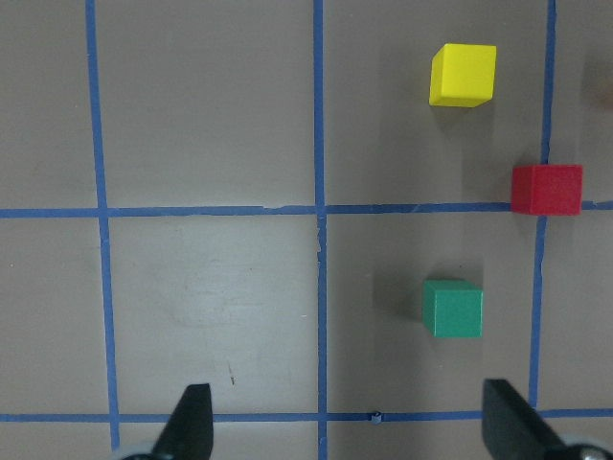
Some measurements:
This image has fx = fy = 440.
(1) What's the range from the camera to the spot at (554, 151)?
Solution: In this image, the depth of the spot at (554, 151) is roughly 47.7 cm.
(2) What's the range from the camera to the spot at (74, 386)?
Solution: In this image, the depth of the spot at (74, 386) is roughly 50.6 cm.
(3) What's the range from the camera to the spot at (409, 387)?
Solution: In this image, the depth of the spot at (409, 387) is roughly 50.4 cm.
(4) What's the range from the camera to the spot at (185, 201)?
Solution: In this image, the depth of the spot at (185, 201) is roughly 48.4 cm.
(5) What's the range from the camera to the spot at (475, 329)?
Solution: In this image, the depth of the spot at (475, 329) is roughly 44.5 cm.
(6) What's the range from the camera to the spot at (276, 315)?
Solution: In this image, the depth of the spot at (276, 315) is roughly 49.6 cm.
